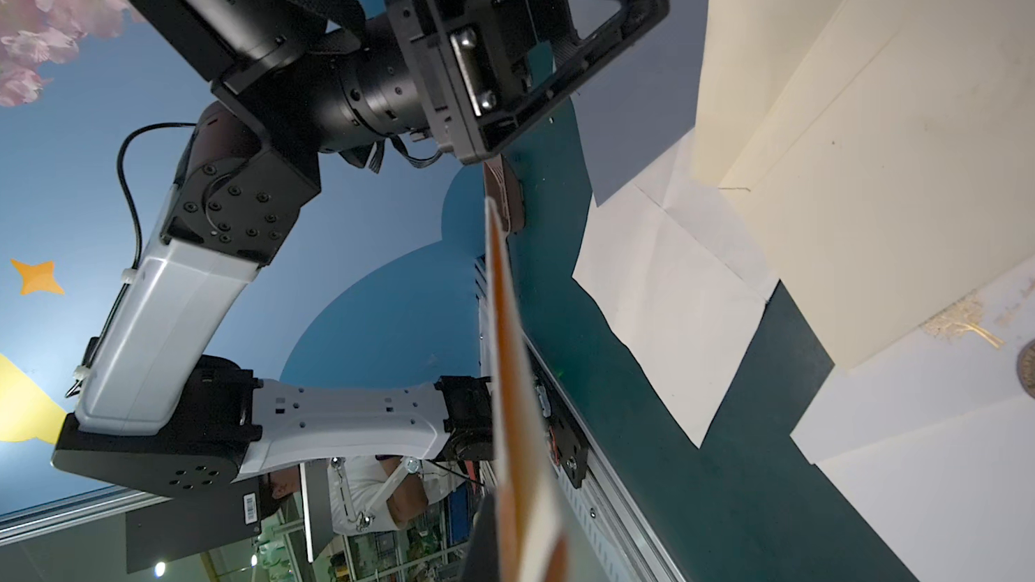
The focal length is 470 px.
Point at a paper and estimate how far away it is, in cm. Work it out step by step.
Position in the image: (673, 271)
Edges: (620, 190), (740, 359)
Span in the image = √((740 − 620)² + (359 − 190)²) = 207 px
Actual span ≈ 14.6 cm
Depth = focal length × actual span / span in the image = 470 × 14.6 / 207 = 33.1 cm
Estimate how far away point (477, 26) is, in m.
0.182
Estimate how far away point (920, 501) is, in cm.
19.4
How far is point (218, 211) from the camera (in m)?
0.258
